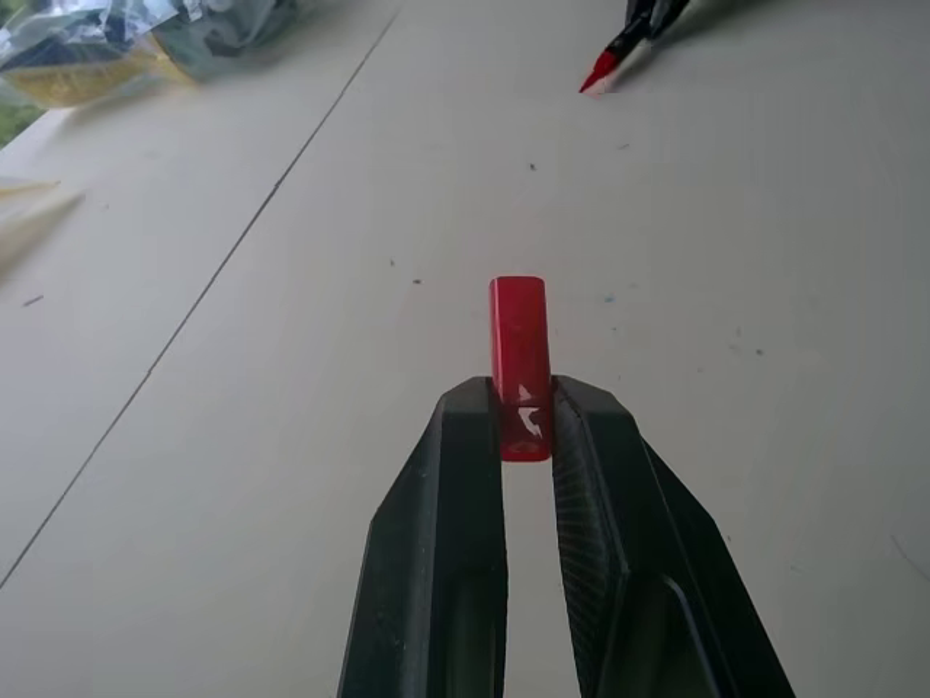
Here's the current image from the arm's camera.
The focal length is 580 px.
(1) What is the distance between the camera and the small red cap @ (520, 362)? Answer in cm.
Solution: Roughly 9.9 centimetres from the viewpoint.
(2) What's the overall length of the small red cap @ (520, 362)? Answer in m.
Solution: 0.034 metres.
